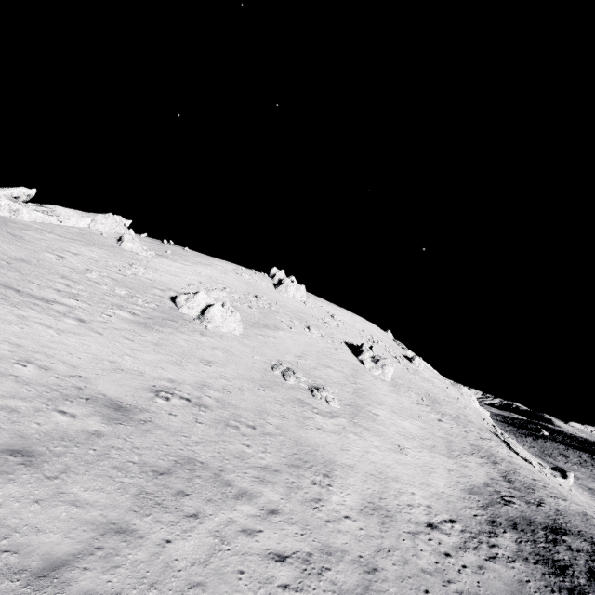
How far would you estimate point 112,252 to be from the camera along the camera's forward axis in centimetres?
3791

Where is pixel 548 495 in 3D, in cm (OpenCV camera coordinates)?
(2215, 1740, 2620)

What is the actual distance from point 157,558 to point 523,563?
61.5 feet

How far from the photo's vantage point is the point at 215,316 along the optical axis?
29359 millimetres

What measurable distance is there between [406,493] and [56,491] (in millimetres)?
18130

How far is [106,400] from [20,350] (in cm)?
517

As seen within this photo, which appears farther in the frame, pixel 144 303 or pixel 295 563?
pixel 144 303

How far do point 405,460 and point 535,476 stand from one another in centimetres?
1858

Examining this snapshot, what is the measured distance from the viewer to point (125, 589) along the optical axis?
7.51 m

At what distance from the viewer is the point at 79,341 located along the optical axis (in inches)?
691

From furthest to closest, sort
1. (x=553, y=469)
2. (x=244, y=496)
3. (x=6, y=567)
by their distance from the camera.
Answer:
(x=553, y=469)
(x=244, y=496)
(x=6, y=567)

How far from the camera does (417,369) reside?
6500cm

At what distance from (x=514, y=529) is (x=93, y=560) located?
2348cm

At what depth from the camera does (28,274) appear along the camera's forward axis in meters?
22.5

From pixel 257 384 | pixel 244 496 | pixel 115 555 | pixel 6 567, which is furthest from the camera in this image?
pixel 257 384

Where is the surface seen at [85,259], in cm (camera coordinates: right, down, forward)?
(-2256, -400, 3159)

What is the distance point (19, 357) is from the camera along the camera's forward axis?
553 inches

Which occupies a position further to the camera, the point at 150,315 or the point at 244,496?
the point at 150,315

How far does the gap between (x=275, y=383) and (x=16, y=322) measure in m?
17.0

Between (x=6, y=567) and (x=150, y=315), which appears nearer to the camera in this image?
(x=6, y=567)

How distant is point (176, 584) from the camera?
8109 millimetres

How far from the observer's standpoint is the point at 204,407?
55.5 ft

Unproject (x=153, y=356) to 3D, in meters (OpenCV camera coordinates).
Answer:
(-9.51, 3.91, 19.69)
